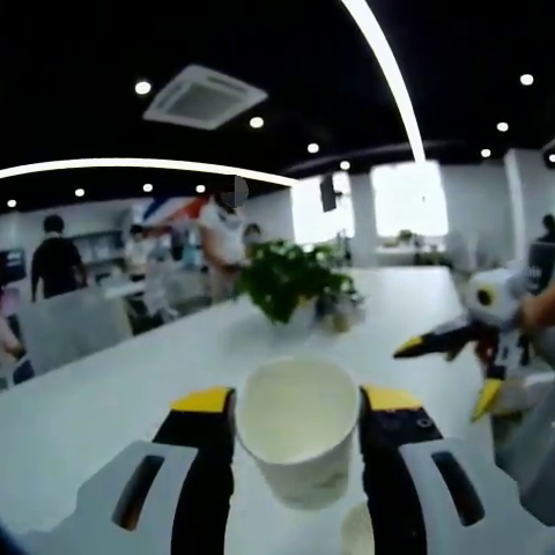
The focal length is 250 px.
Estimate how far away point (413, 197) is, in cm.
457.5
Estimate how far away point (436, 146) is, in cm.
348.7
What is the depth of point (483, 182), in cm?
360.0
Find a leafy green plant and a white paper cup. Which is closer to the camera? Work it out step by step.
Leafy green plant: pixel (283, 276), depth ≈ 71.2 cm
White paper cup: pixel (296, 411), depth ≈ 9.7 cm
Compare the depths: 9.7 < 71.2
Answer: white paper cup
